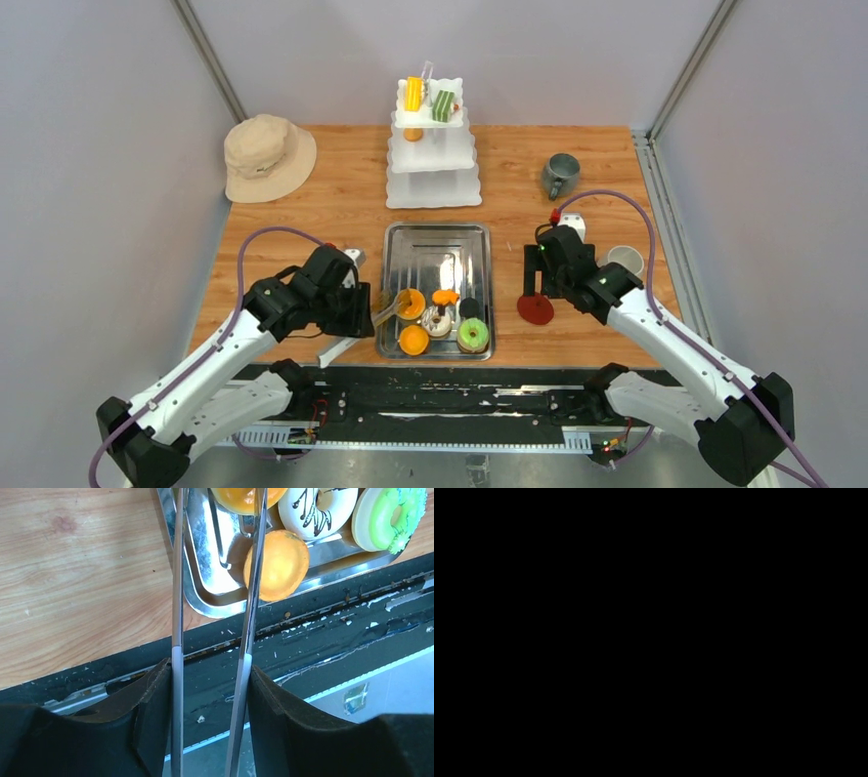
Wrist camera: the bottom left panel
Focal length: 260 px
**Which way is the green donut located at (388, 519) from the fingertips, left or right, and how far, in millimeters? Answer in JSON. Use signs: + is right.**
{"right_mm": 159}

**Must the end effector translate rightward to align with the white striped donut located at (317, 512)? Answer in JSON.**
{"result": true}

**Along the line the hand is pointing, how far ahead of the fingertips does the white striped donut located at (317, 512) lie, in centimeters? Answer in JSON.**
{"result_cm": 13.2}

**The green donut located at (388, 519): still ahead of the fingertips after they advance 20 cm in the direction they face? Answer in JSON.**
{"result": false}

